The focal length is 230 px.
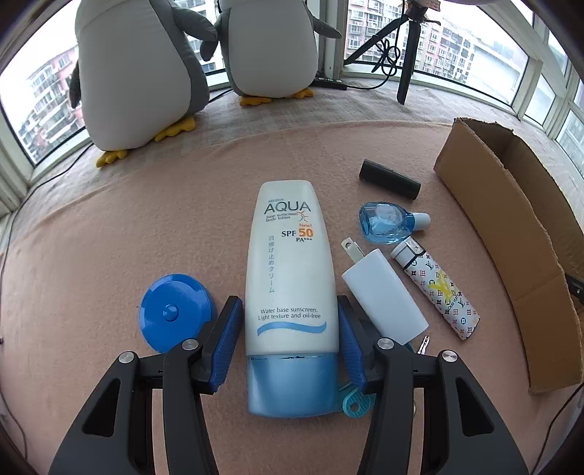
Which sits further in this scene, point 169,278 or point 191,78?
point 191,78

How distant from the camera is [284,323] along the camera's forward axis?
0.092 meters

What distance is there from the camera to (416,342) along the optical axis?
109 millimetres

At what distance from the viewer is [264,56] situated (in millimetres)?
195

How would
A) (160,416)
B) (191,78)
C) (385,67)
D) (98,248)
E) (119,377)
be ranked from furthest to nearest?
(385,67), (191,78), (98,248), (160,416), (119,377)

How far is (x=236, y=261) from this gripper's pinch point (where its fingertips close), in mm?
40

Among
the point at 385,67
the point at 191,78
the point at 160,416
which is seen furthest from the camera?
the point at 385,67

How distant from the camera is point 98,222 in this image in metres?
0.161

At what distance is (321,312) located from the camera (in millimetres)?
96

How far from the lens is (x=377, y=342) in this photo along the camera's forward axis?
73mm

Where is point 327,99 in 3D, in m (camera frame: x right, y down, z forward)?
(0.054, -0.195, 0.258)

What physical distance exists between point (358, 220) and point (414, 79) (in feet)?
1.417

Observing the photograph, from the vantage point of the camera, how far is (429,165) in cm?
18.6

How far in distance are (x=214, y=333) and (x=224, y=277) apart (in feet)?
0.178

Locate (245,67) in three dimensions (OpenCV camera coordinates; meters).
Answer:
(-0.051, -0.211, 0.206)

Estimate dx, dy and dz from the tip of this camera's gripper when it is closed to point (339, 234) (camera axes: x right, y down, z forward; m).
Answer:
(0.035, -0.040, 0.017)

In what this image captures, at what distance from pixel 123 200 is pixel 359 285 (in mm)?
214

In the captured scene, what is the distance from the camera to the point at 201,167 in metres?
0.187

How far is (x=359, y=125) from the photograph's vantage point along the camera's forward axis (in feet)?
0.715

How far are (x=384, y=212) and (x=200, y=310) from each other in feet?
0.415

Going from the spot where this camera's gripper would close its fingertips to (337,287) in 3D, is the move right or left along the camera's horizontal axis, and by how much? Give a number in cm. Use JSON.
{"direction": "right", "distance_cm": 3.0}

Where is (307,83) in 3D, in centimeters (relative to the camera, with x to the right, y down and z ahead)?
(2.6, -21.2, 24.4)

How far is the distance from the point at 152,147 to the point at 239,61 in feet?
0.483

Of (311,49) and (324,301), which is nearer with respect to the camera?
(324,301)

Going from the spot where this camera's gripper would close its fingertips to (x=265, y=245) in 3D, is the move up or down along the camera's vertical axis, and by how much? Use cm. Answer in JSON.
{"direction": "up", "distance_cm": 3.4}

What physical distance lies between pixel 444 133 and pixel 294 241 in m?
0.284
